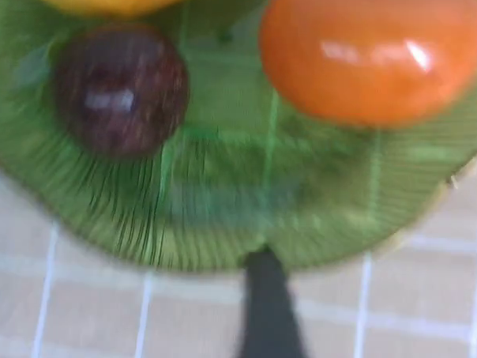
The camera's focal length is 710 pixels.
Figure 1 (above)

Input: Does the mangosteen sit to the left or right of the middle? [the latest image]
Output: Left
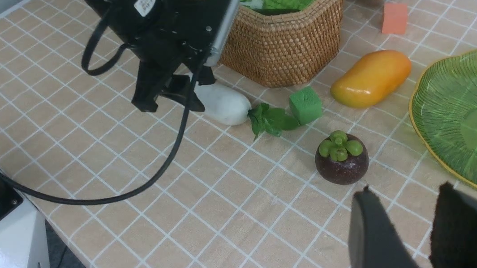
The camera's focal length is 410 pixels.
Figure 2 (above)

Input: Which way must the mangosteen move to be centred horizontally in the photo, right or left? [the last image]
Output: Left
